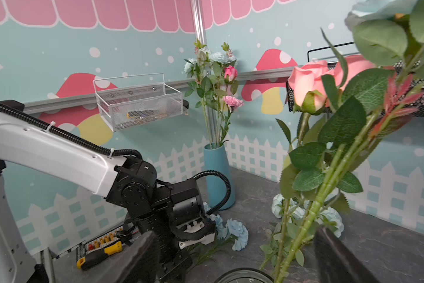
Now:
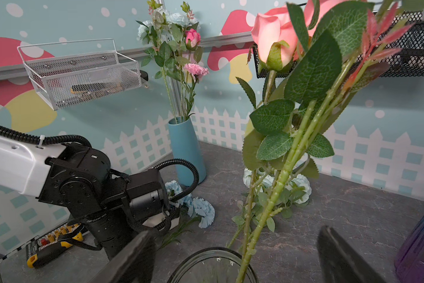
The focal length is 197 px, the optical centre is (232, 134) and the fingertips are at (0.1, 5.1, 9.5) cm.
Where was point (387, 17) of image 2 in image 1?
[405, 83]
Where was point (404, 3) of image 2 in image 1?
[419, 73]
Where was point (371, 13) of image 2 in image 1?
[391, 78]
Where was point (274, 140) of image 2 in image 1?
[308, 174]
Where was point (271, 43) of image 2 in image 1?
[306, 91]
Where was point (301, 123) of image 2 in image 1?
[332, 161]
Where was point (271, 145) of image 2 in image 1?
[305, 178]
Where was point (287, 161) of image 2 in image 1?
[319, 193]
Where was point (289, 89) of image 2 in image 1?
[322, 135]
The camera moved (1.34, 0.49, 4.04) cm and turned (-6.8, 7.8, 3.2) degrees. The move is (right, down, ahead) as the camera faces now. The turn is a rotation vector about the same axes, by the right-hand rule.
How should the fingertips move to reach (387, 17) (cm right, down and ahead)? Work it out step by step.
Same point in image 1: (405, 83)
Lens distortion: small, but non-square pixels can throw off triangulation
Depth ~ 12.0 cm
Right of the camera ~ 9.5 cm
Down from the camera ~ -6.7 cm
Offset = (right, down, depth) - fingertips = (9.5, -6.7, 12.0) - (0.1, 5.1, 9.5) = (9.4, -11.8, 2.5) cm
Would the fingertips close on that exact spot? no
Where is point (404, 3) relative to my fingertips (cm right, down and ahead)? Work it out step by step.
Same point in image 1: (419, 73)
Lens distortion: small
Without the rotation = (419, 73) rotated by (6.8, -7.8, -3.2) degrees = (376, 45)
Parallax in y = 45 - 3 = 42 px
Pixels from centre = 45 - 134 = -89 px
Depth = (focal length * move down - pixels from centre * move ahead) / parallax = (197 * 0.49 - (-89) * 4.04) / 42 = (96.53 - (-359.56)) / 42 = 456.09 / 42 = 10.9 cm
Right of the camera ~ 9.6 cm
Down from the camera ~ -6.8 cm
Offset = (right, down, depth) - fingertips = (9.6, -6.8, 10.9) - (0.1, 5.1, 9.5) = (9.5, -11.9, 1.4) cm
Would the fingertips close on that exact spot? no
